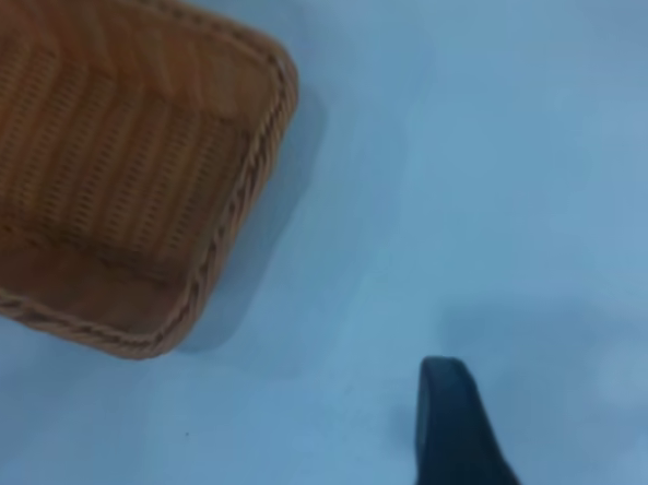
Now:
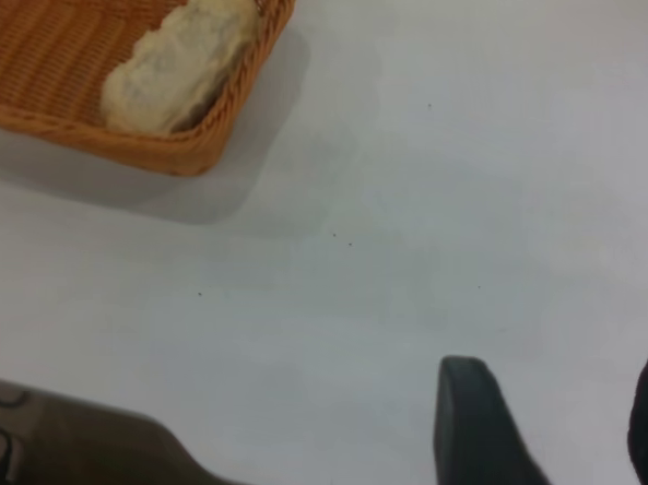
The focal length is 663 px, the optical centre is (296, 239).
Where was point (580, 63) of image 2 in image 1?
out of view
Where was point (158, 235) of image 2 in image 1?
[149, 364]
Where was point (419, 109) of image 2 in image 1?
[446, 217]
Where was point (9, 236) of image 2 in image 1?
[7, 354]
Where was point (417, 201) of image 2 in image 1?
[430, 344]
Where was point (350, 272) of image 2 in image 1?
[345, 428]
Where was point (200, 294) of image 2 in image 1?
[189, 438]
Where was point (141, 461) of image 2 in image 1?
hidden
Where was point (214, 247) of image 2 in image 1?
[205, 384]
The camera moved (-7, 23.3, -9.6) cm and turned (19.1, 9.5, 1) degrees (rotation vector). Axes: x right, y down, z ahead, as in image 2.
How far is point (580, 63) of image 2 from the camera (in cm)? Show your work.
Match in image 1: out of view, so can't triangulate
Depth by eye ~ 54.2 cm
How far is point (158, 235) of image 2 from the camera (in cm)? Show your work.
Match in image 1: (149, 364)
Lens distortion: small
Corrected for the turn = (149, 364) rotated by (-19.1, -9.5, -1) degrees = (2, 639)
Parallax in y = 639 - 235 = 404 px
Pixels from centre = 639 - 239 = 400 px
Depth = (focal length * move down - pixels from centre * move ahead) / parallax = (663 * 23.3 - 400 * (-9.6)) / 404 = (15447.9 - (-3840)) / 404 = 19287.9 / 404 = 47.7 cm
